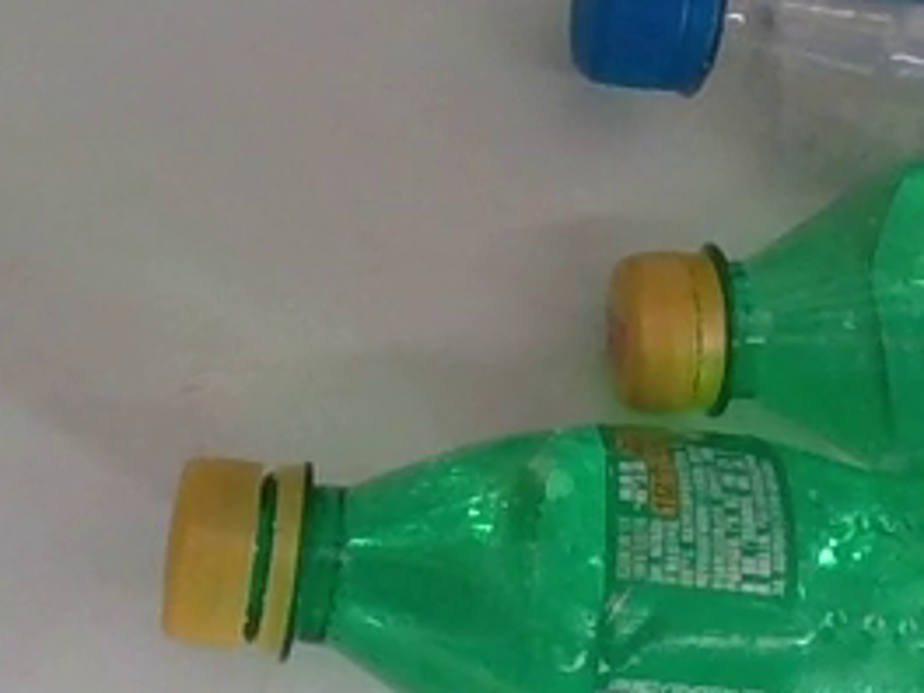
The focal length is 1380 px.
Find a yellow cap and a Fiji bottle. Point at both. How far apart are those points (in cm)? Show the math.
Yellow cap: at (670, 306), depth ≈ 24.6 cm
Fiji bottle: at (918, 12), depth ≈ 25.0 cm
Offset in the image plane ≈ 7.1 cm
Depth offset = 25.0 − 24.6 = 0.4 cm
Straight-line distance = √(offset in the image plane² + depth offset²) = √(7.1² + 0.4²) = 7.1 cm
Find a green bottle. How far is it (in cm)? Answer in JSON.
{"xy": [656, 603], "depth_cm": 20.6}
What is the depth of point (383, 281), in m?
0.266
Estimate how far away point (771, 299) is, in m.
0.251
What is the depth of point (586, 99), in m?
0.284
